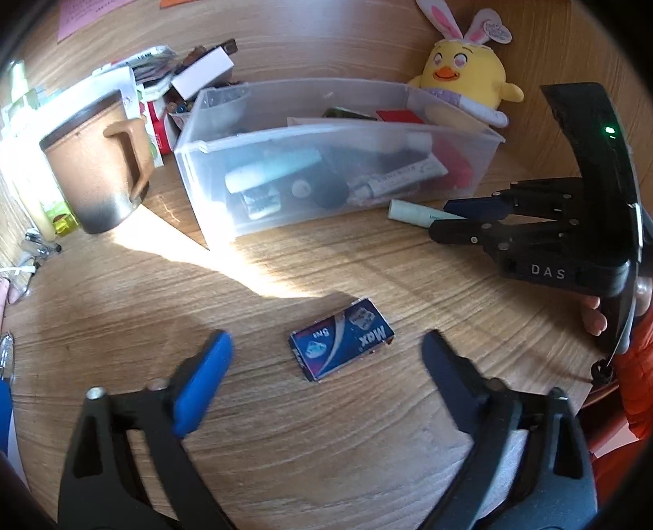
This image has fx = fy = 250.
Operator: Is the surface at (240, 361) at less than 81 mm from the camera? Reply YES or NO.
Robot: NO.
Operator: Tell me which of the surface at (397, 389) and the surface at (454, 204) sits nearer to the lens.
Robot: The surface at (397, 389), it seems.
Operator: what depth is the surface at (425, 408) at
Robot: The surface at (425, 408) sits about 106 mm away.
Operator: Find out if the surface at (323, 155) is farther than 60 mm from the camera
Reply YES or NO.
Robot: YES.
